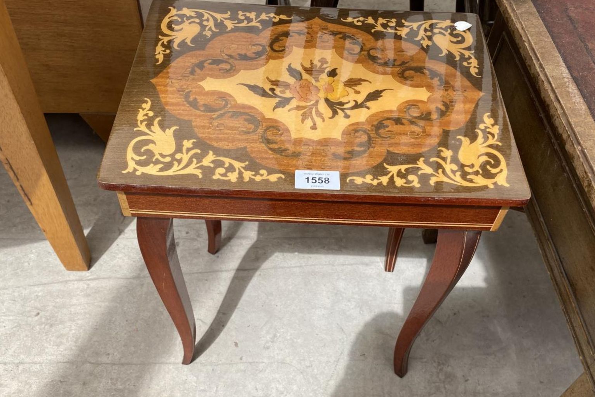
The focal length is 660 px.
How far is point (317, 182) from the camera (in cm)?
67.0
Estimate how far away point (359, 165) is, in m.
0.684
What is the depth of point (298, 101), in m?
0.739
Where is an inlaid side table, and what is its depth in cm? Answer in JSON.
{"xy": [314, 134], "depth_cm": 70.8}
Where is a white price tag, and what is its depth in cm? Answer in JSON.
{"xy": [316, 180], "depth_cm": 67.1}
